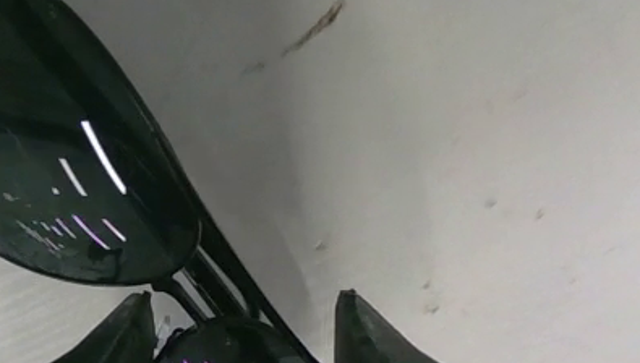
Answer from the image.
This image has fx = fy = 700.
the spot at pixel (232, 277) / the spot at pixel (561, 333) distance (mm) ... 120
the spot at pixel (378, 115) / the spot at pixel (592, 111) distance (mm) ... 60
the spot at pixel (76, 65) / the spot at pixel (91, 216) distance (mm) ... 28
